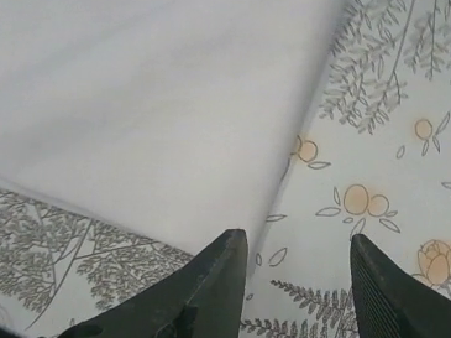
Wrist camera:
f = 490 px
Ignoring left-right and up-down, how far ahead of the fingers along the tool axis is the white cloth seen at [120, 40]? Answer: About 9.5 centimetres.
How much do the fingers need to go left or right to get in line with the white cloth seen at [120, 40]? Answer: Left 7.5 centimetres.
